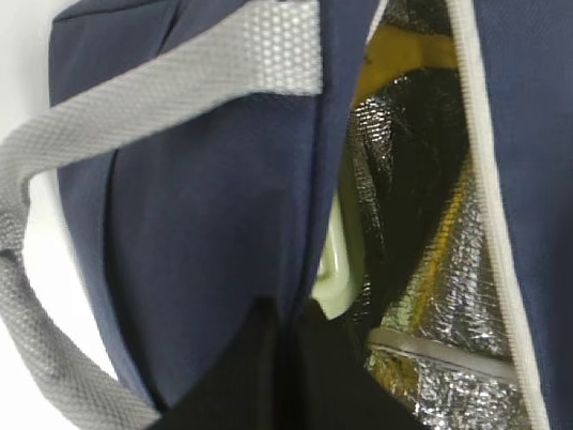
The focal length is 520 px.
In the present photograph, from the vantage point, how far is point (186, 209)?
0.140 meters

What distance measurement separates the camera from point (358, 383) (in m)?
0.084

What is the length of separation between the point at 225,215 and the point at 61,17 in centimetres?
19.3

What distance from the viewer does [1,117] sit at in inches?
10.50

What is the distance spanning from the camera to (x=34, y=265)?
0.899ft

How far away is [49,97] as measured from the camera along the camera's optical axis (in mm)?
267

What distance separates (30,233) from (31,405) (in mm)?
90

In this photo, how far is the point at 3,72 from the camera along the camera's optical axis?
0.874 ft

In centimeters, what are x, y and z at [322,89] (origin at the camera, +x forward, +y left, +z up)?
(11.2, -0.8, 2.7)

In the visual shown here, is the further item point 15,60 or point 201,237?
point 15,60

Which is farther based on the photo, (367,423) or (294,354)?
(294,354)

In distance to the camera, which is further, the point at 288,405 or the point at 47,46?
the point at 47,46

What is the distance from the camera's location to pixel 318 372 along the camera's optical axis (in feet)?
0.285

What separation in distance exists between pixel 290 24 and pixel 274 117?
20mm

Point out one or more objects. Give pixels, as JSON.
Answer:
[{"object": "grey webbing handle", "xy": [10, 251]}, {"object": "lunch box", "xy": [343, 266]}]

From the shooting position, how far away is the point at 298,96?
11.5cm

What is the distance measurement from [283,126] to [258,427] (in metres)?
0.068

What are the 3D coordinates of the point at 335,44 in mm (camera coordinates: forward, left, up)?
(110, -10, 36)
